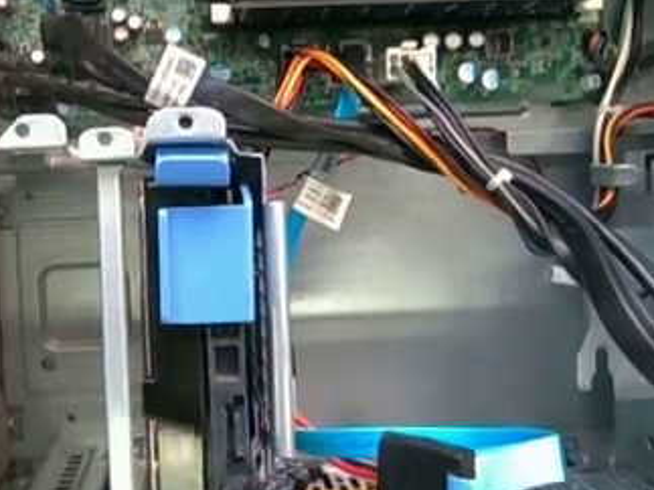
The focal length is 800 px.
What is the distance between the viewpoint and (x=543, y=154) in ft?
1.136

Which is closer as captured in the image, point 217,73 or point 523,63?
point 217,73

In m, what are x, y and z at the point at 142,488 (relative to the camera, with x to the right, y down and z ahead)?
(-0.043, 0.057, 0.185)

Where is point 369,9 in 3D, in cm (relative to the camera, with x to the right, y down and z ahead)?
(1.5, -8.8, 30.0)

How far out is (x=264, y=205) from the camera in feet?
0.626

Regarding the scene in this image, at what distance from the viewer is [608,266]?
25.4 cm

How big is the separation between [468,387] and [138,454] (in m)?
0.202

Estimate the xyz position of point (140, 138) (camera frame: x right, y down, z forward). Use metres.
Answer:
(-0.042, -0.024, 0.177)

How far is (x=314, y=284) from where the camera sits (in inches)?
13.54

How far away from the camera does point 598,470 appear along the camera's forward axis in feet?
1.156

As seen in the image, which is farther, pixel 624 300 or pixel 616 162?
pixel 616 162

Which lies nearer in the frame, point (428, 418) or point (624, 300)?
point (624, 300)

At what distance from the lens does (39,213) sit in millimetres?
319

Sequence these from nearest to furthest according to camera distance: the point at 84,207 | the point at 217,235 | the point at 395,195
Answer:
1. the point at 217,235
2. the point at 84,207
3. the point at 395,195

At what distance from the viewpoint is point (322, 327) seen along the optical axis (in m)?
0.346

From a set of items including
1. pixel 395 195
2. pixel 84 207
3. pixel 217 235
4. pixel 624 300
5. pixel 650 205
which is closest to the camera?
pixel 217 235

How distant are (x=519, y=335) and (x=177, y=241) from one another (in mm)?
220

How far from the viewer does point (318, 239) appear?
34.3 centimetres

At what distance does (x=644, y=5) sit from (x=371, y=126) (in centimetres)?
14.6

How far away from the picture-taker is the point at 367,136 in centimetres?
26.8

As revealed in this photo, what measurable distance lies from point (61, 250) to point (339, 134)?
0.134 meters

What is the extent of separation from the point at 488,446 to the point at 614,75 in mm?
224

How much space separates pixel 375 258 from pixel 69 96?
0.150m
